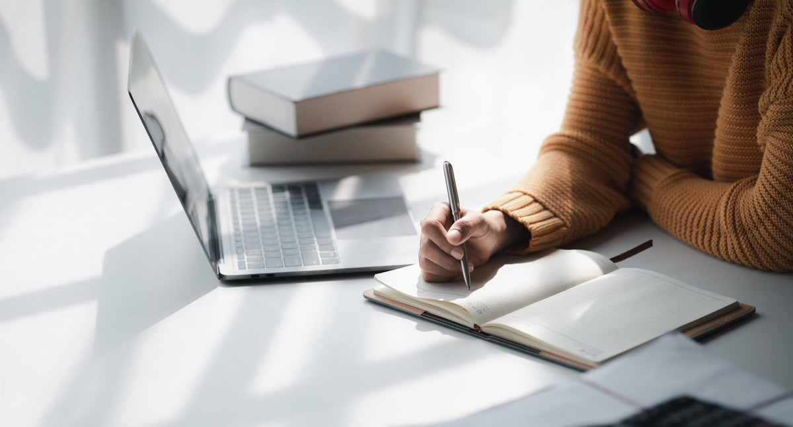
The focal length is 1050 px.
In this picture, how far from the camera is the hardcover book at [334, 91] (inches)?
About 45.6 inches from the camera.
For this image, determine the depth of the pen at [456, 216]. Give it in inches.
The pen at [456, 216] sits about 35.1 inches away.
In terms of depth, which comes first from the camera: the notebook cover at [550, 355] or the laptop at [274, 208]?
The notebook cover is in front.
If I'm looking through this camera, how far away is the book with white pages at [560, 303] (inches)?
It's roughly 32.1 inches from the lens.
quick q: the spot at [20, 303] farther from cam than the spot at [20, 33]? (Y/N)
N
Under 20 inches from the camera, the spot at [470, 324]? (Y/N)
N
